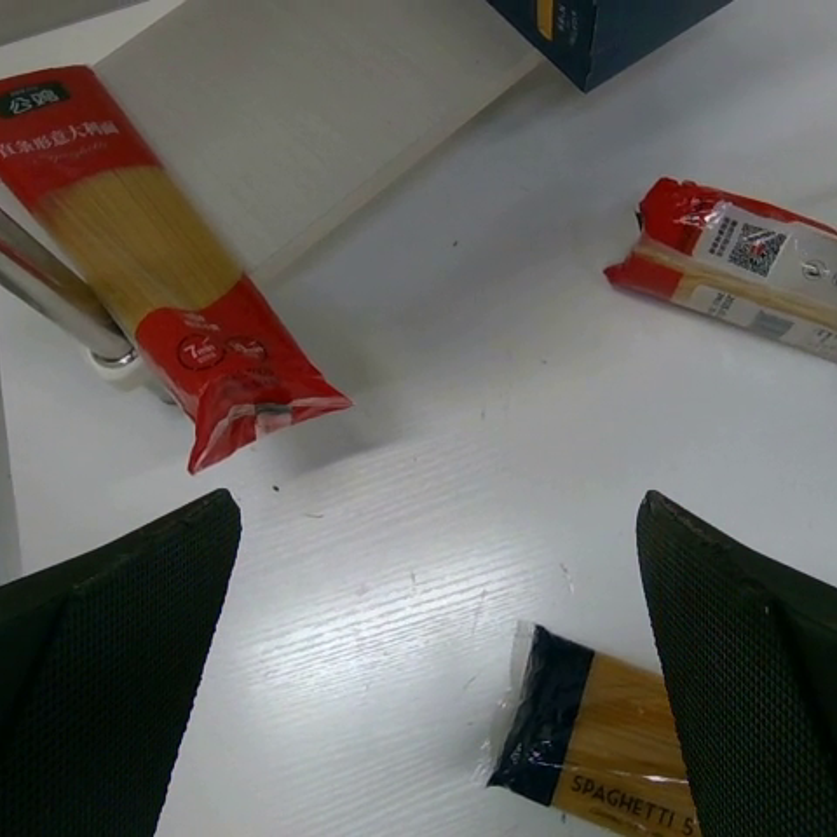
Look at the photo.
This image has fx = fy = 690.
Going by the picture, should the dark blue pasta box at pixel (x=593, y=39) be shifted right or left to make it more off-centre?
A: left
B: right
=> B
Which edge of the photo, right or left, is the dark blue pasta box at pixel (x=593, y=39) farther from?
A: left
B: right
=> A
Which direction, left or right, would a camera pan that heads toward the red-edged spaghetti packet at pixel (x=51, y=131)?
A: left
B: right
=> A
